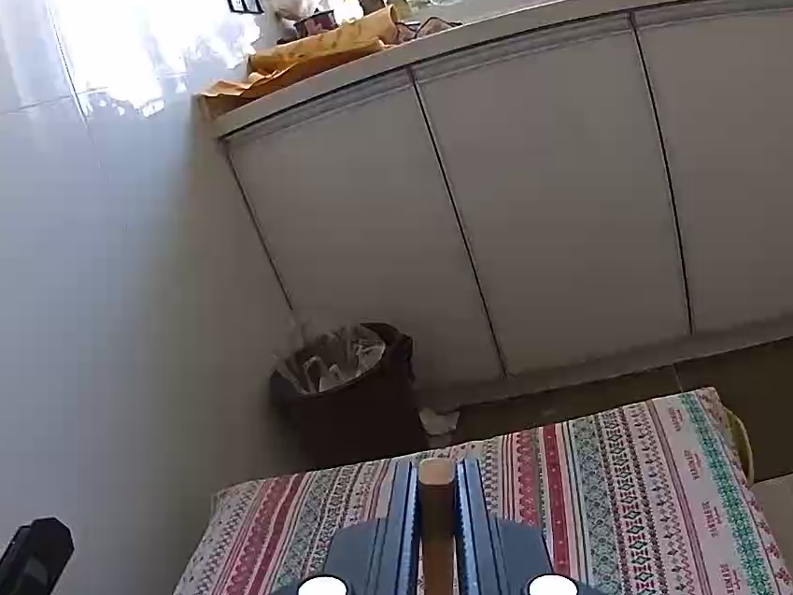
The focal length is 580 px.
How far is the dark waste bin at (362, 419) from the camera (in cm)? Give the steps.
Real span: about 25.1 cm
Edge pixels: (277, 407), (412, 383)
Span in the image = sqrt((412 - 277)^2 + (407 - 383)^2) = 137 px
Depth = focal length * real span / span in the image = 580 * 25.1 / 137 = 106.3 cm
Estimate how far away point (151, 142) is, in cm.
83.5
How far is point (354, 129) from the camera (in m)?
1.000
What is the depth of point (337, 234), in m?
1.106
